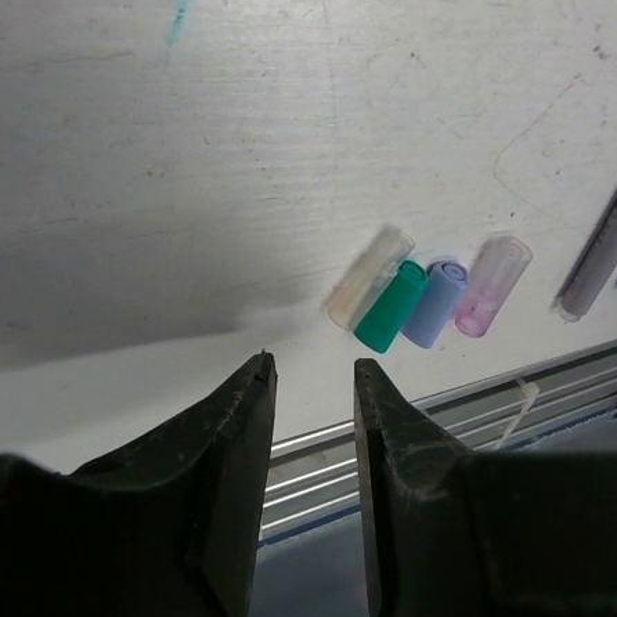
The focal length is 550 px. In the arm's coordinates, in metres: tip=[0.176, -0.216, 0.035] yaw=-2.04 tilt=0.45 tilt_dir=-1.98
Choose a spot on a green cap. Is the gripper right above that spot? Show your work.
Green cap: pixel (385, 320)
Going straight down, the gripper lands at: (283, 315)
Error right in the picture ≈ 0.030 m
Error up in the picture ≈ -0.008 m
Picture right, in the arm's axes = (cos(yaw), sin(yaw)) = (cos(-2.04), sin(-2.04)) = (-0.452, -0.892)
Picture up, in the arm's axes = (-sin(yaw), cos(yaw)) = (0.892, -0.452)
Move = error right × picture right + error up × picture up = 0.030 × (-0.452, -0.892) + (-0.008) × (0.892, -0.452) = (-0.021, -0.023) m
Target = tip + move = (0.176, -0.216) + (-0.021, -0.023) = (0.155, -0.239) m
Length of the move = √((-0.021)² + (-0.023)²) = 0.031 m
Lined up (within 0.02 m)? 0.031 ≥ 0.02, so no
